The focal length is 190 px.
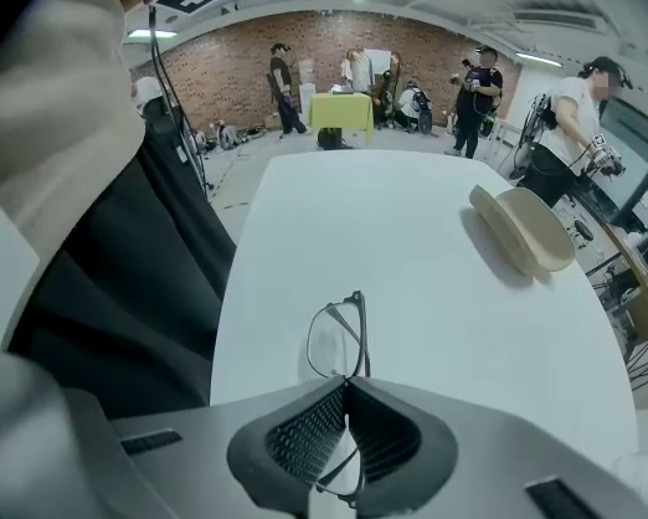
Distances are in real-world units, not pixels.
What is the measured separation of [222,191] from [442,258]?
2.432m

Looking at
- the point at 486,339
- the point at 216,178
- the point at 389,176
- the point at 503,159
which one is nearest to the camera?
the point at 486,339

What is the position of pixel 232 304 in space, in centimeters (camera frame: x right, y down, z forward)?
(-10.1, 4.7, 19.4)

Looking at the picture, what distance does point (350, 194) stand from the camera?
30.8 centimetres

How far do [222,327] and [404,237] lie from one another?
24.1 cm

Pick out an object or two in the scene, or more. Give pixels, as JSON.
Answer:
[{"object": "thin-framed glasses", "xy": [339, 335]}]

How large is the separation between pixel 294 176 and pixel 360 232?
8.05 inches

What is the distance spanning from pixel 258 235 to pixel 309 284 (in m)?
0.114

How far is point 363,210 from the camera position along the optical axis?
0.278 metres

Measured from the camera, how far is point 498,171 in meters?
2.244

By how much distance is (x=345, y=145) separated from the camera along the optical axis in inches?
98.53

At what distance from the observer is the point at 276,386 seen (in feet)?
0.454

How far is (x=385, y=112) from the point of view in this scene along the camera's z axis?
3.275 metres

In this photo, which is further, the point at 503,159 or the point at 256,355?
the point at 503,159

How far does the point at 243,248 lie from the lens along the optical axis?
0.807 ft

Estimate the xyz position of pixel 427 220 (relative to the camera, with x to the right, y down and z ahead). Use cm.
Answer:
(15.3, -6.2, 25.5)

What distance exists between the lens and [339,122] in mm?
1840

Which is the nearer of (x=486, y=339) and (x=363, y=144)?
(x=486, y=339)
